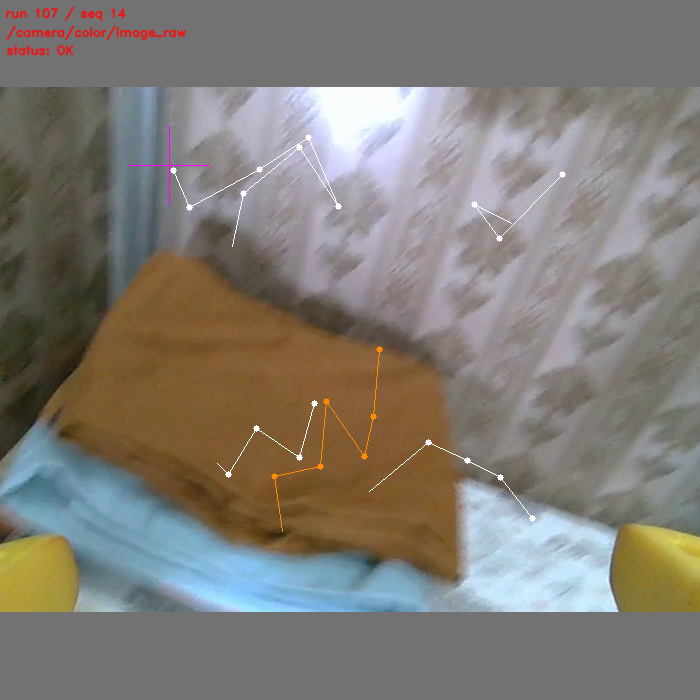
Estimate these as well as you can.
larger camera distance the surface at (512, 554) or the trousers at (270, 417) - the surface at (512, 554)
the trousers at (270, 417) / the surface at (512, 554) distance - 334 mm
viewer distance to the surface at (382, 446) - 482 mm
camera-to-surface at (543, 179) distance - 499 mm
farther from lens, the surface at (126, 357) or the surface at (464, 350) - the surface at (464, 350)
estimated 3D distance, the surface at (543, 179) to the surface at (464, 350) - 195 mm
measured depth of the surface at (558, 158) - 489 mm
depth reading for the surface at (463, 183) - 512 mm
